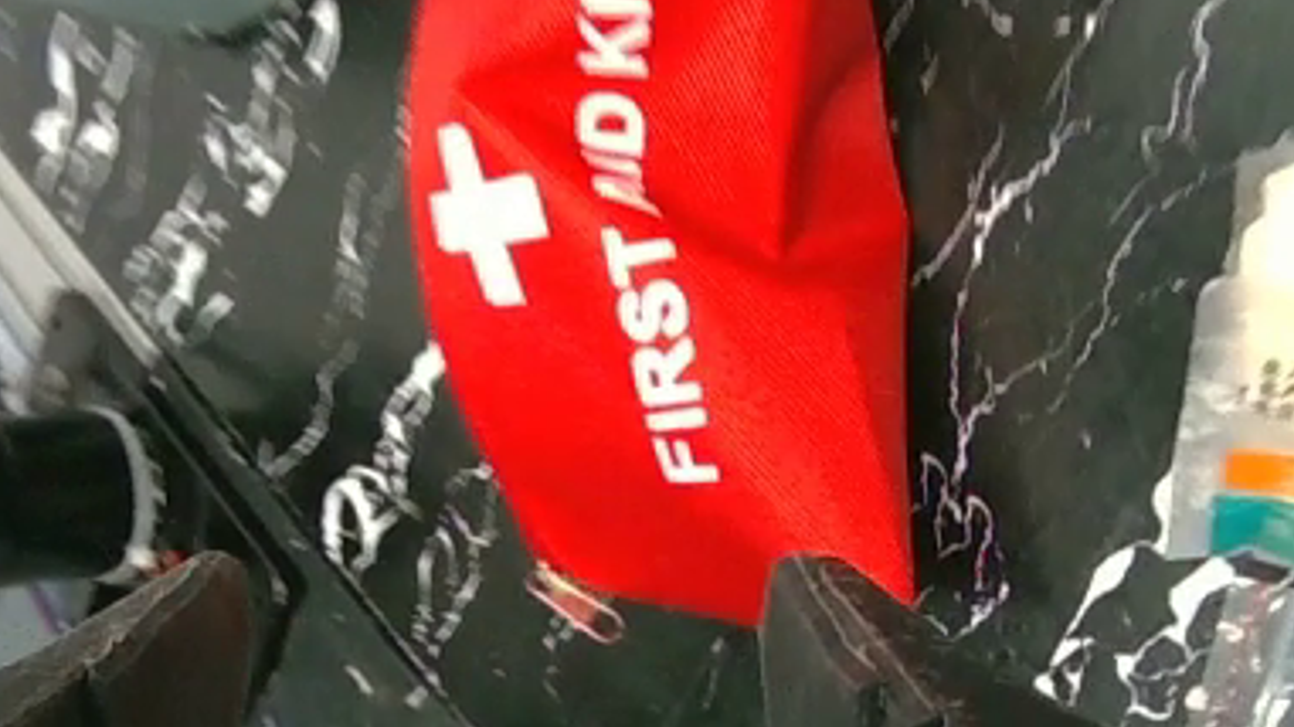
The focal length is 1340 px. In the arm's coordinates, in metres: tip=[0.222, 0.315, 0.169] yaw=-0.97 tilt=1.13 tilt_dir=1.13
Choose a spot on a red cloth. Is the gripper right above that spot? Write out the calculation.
Red cloth: at (653, 185)
Where the gripper would land: (1087, 526)
Error right in the image ≈ -0.054 m
Error up in the image ≈ 0.063 m
Image right, in the arm's axes = (cos(yaw), sin(yaw)) = (cos(-0.97), sin(-0.97)) = (0.565, -0.825)
Image up, in the arm's axes = (-sin(yaw), cos(yaw)) = (0.825, 0.565)
Move = error right · image right + error up · image up = -0.054 · (0.565, -0.825) + 0.063 · (0.825, 0.565) = (0.021, 0.080) m
Target = tip + move = (0.222, 0.315) + (0.021, 0.080) = (0.243, 0.395) m
Distance to move = √(0.021² + 0.080²) = 0.083 m
Lined up (within 0.02 m)? 0.083 ≥ 0.02, so no
